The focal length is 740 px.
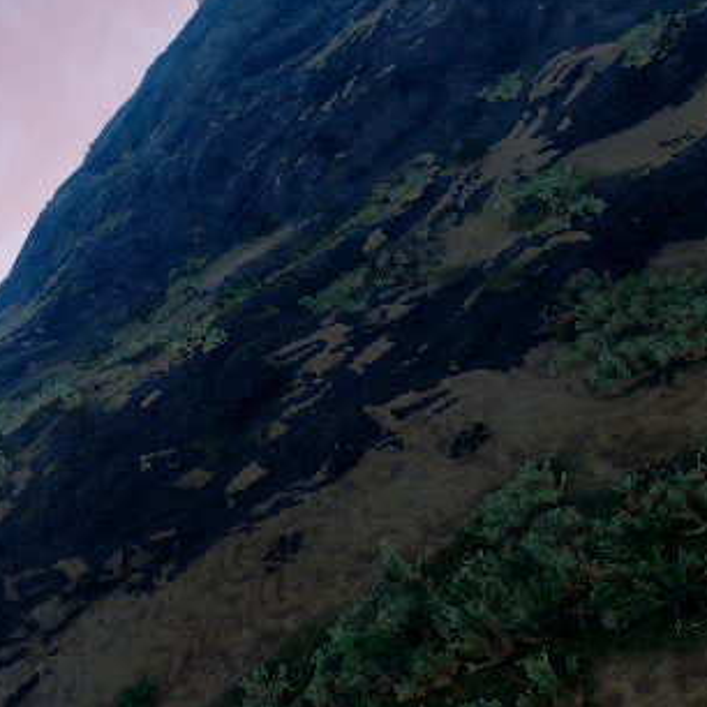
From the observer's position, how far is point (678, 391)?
26.6 feet

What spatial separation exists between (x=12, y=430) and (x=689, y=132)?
1451cm

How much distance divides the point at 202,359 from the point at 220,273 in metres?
6.28

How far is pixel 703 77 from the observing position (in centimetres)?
1519

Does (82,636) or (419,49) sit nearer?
(82,636)

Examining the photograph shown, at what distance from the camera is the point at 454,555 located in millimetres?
7513

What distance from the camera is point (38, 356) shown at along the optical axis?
23937 millimetres

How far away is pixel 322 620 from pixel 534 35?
16989 mm

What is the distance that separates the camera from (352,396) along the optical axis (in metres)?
12.1

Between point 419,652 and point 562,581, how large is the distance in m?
1.20

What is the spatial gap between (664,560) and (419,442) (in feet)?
18.5

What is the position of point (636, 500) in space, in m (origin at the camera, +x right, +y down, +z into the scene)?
(2.15, 1.15, 6.53)

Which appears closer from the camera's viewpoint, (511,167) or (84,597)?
(84,597)

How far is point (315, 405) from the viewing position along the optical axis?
12.3 m

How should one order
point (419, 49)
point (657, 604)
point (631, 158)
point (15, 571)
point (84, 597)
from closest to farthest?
point (657, 604)
point (84, 597)
point (15, 571)
point (631, 158)
point (419, 49)

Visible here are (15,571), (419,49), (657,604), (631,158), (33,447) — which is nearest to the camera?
(657,604)

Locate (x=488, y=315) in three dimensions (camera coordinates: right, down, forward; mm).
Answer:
(1956, -621, 12125)

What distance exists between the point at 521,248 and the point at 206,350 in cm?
612

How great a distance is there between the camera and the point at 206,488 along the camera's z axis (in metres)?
11.7

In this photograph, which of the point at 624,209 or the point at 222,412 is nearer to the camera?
the point at 624,209

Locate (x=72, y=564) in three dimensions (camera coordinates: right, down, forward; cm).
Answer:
(-458, 343, 1146)

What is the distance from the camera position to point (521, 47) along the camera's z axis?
65.0ft

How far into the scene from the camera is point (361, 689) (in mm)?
6108
